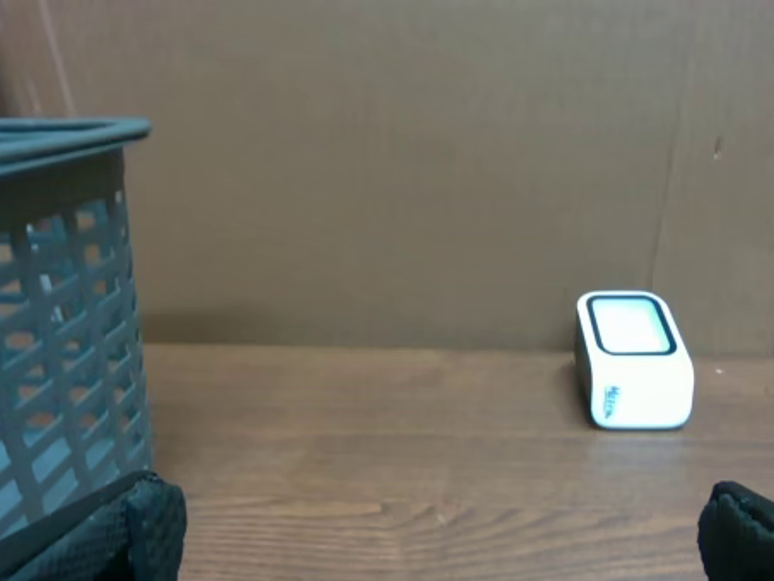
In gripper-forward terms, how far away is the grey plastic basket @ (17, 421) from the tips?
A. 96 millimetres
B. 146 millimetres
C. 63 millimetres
B. 146 millimetres
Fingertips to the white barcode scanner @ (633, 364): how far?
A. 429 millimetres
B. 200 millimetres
A. 429 millimetres
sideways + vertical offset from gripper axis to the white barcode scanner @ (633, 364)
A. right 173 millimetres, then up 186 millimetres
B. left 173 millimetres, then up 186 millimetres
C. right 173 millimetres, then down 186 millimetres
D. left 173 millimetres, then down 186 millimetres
C. right 173 millimetres, then down 186 millimetres
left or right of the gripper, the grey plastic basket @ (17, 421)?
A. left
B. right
A. left
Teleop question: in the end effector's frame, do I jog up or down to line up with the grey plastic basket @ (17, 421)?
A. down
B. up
A. down
